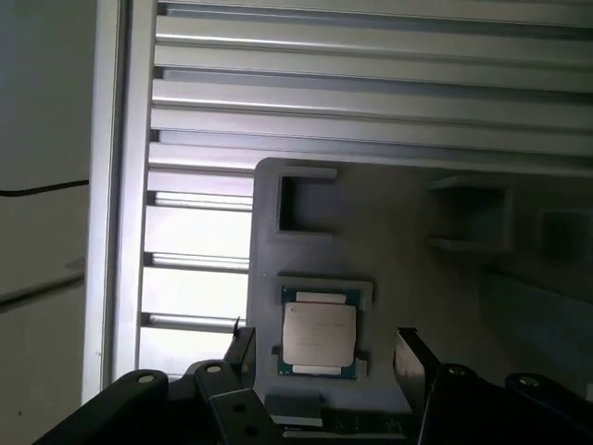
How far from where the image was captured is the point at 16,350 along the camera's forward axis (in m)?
1.08

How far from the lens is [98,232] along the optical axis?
23.3 cm

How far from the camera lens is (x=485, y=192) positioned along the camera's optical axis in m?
0.21

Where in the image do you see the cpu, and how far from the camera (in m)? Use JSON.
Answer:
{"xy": [318, 336], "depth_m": 0.215}

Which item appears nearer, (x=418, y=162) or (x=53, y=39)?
(x=418, y=162)

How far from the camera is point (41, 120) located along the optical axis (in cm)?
106.8

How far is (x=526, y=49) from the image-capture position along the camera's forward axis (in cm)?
22.7

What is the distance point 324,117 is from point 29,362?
4.192ft

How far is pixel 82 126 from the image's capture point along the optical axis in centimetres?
106.7

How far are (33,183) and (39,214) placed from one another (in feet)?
0.31

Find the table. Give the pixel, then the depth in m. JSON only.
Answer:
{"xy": [371, 83], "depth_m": 0.230}

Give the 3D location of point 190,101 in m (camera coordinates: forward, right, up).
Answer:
(0.232, -0.068, 0.080)

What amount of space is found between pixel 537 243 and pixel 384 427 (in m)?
0.15

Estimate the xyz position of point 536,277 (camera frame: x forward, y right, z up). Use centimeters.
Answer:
(22.6, 14.9, -3.2)

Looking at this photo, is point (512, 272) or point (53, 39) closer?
point (512, 272)

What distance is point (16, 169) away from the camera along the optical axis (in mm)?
1072

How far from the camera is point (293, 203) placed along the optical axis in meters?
0.23

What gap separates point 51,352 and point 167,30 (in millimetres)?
1185
